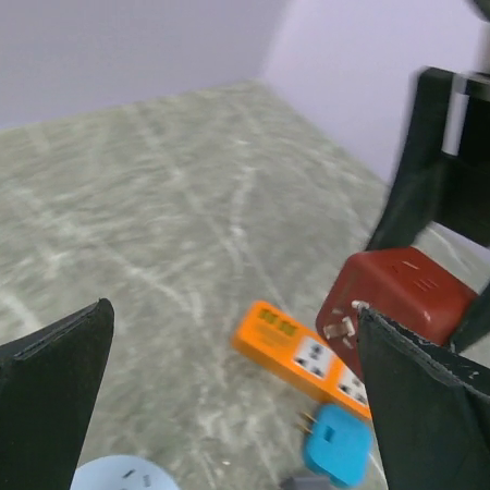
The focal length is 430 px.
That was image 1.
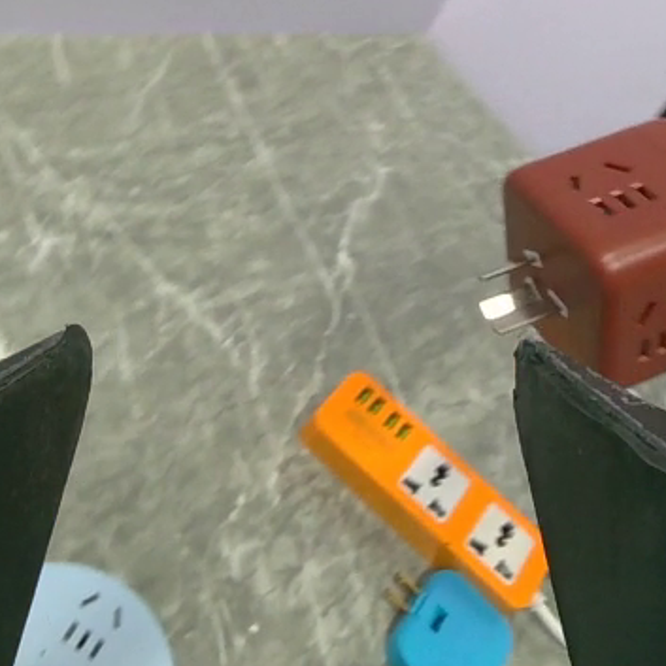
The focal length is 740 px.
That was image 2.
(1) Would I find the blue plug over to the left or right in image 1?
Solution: right
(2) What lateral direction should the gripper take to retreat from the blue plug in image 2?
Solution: left
